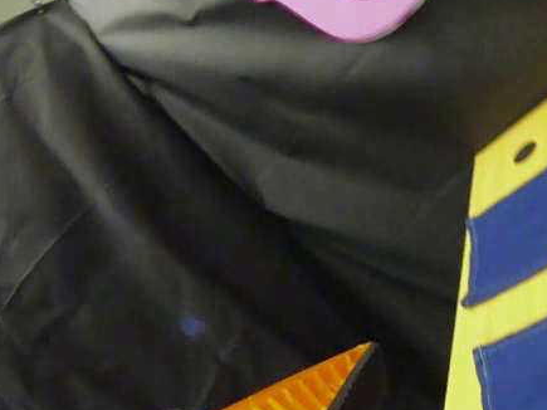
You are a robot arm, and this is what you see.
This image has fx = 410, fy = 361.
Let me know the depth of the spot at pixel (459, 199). 821 mm
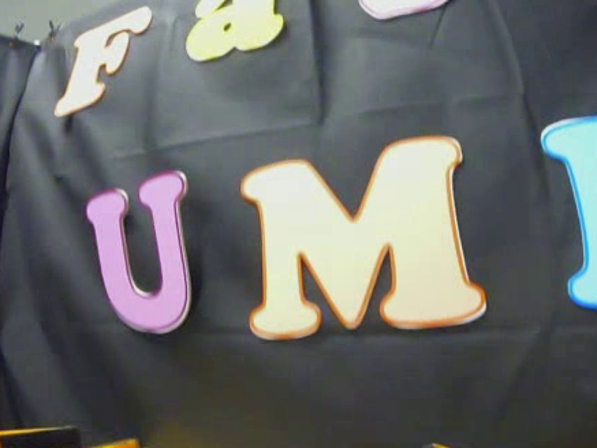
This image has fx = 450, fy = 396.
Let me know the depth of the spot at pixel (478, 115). 575 mm
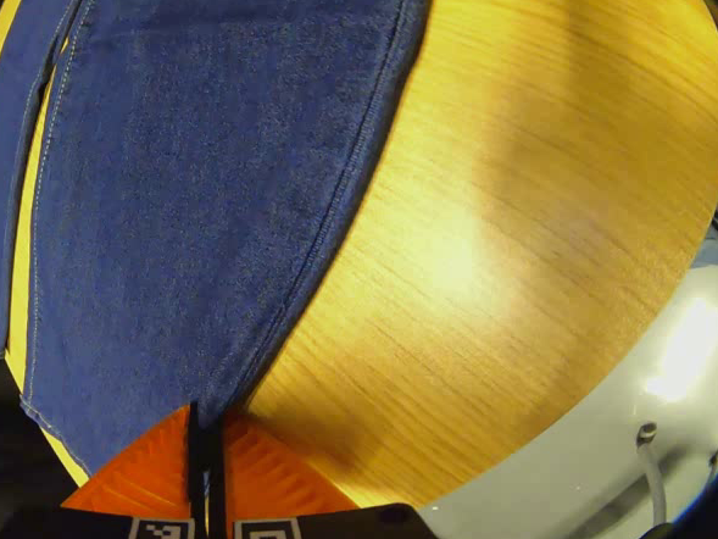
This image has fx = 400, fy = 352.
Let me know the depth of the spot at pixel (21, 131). 200 mm
